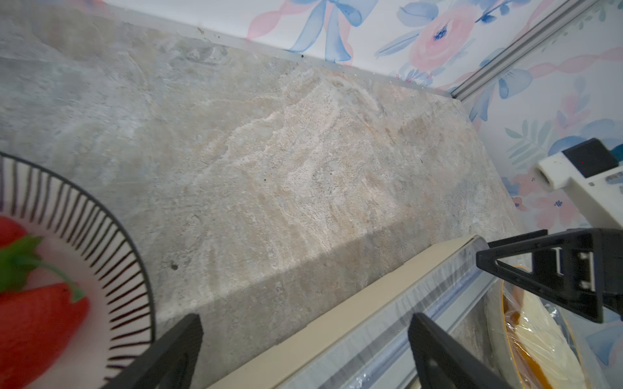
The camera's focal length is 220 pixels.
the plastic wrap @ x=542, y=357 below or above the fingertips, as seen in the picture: below
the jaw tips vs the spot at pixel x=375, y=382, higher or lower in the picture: higher
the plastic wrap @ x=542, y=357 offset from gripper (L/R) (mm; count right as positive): +291
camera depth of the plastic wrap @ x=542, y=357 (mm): 269
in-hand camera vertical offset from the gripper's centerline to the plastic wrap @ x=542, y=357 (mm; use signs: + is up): -198
